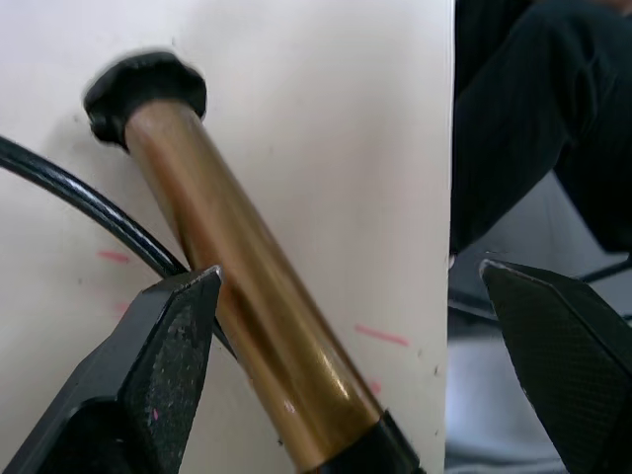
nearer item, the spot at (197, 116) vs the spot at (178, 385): spot at (178, 385)
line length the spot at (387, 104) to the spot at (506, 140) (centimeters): 42.5
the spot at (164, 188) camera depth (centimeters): 12.2
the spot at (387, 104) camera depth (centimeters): 22.3
